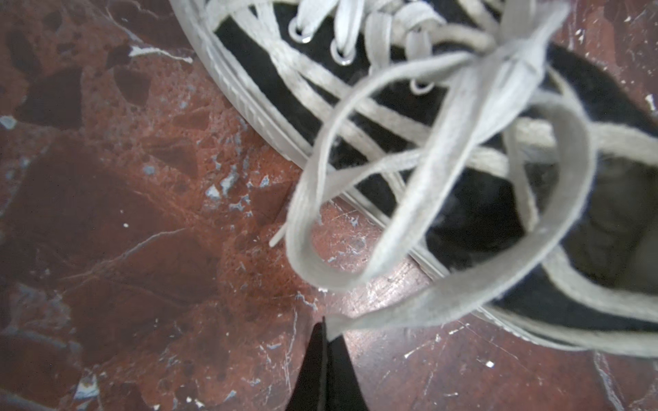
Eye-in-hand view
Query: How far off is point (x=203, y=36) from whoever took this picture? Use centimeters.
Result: 8 centimeters
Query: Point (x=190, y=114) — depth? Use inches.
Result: 4 inches
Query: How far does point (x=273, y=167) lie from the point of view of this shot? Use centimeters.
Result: 12 centimeters
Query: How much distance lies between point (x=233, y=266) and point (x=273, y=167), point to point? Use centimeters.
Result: 5 centimeters
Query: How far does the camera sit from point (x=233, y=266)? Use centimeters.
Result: 12 centimeters
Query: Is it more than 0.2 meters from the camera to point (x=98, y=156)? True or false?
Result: false
